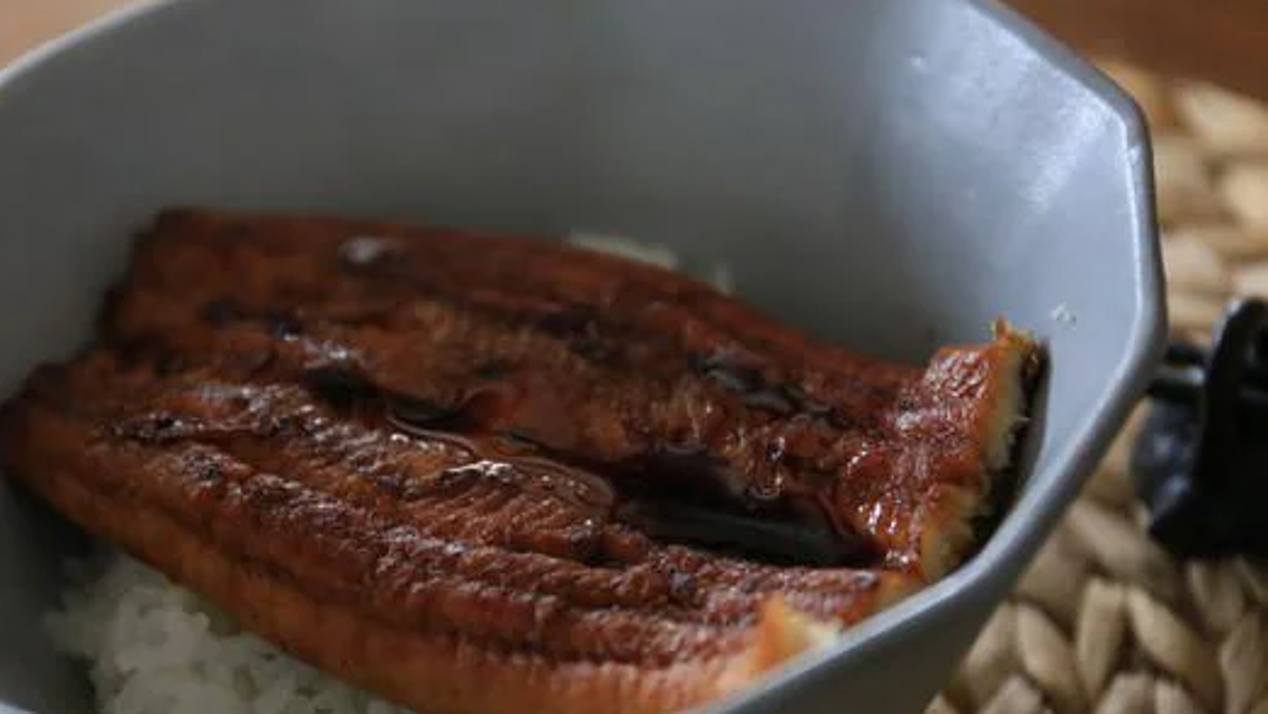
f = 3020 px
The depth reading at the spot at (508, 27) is 40.9 cm.
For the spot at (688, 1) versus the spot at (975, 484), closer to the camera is the spot at (975, 484).
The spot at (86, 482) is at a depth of 36.6 cm.
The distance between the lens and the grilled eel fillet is 35.1 cm.
